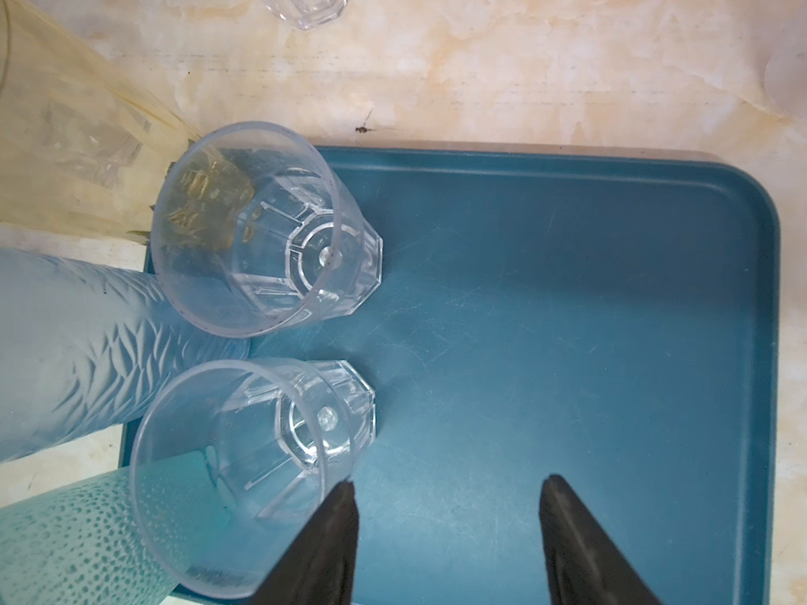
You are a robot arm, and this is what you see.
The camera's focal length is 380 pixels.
To come at the frosted tumbler @ (x=57, y=343) from its side facing the gripper, should you approach it from its left or right, in the camera's view? Answer in JSON.
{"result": "right"}
After giving the photo a quarter turn to the right, is the gripper below or above the frosted tumbler @ (x=57, y=343)? Answer in JSON.
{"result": "below"}
